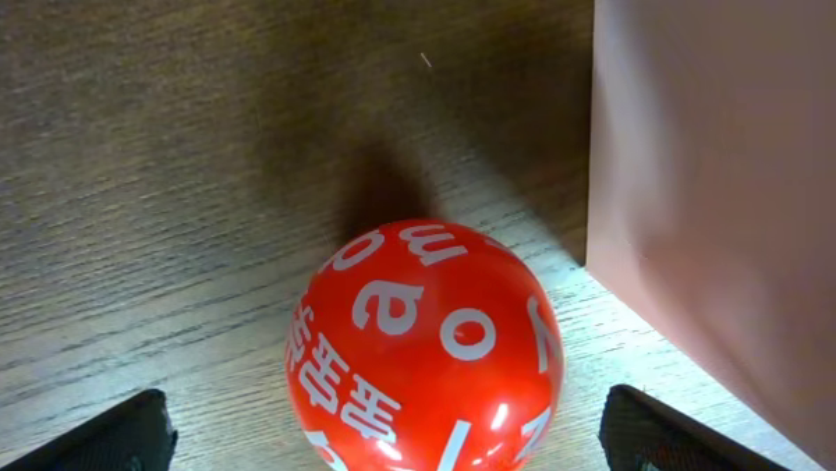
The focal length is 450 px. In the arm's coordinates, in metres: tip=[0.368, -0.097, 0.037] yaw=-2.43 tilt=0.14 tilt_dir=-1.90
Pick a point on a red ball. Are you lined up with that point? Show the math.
Red ball: pixel (425, 354)
Where the gripper would land: (387, 412)
Error right in the image ~ 0.006 m
Error up in the image ~ 0.020 m
Image right, in the arm's axes = (cos(yaw), sin(yaw)) = (cos(-2.43), sin(-2.43)) = (-0.757, -0.653)
Image up, in the arm's axes = (-sin(yaw), cos(yaw)) = (0.653, -0.757)
Move = error right * image right + error up * image up = 0.006 * (-0.757, -0.653) + 0.020 * (0.653, -0.757) = (0.009, -0.019) m
Goal = tip + move = (0.368, -0.097) + (0.009, -0.019) = (0.377, -0.116) m
Distance to move = sqrt(0.009**2 + (-0.019)**2) = 0.021 m
Lined up (within 0.02 m)? 0.021 >= 0.02, so no
